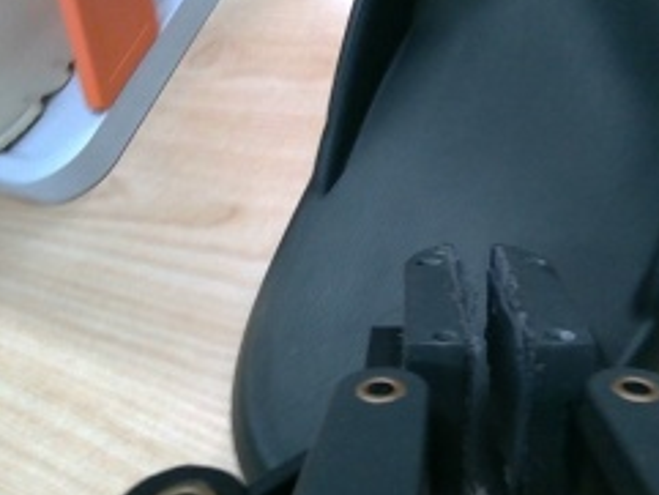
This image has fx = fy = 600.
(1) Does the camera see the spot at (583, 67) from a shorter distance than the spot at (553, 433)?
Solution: No.
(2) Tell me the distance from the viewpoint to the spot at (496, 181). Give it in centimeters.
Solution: 14.7 cm.
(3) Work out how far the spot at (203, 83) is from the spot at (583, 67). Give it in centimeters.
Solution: 13.3 cm.
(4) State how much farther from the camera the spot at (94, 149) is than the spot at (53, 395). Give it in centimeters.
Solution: 2.9 cm.
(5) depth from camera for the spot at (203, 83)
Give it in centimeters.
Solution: 22.1 cm.
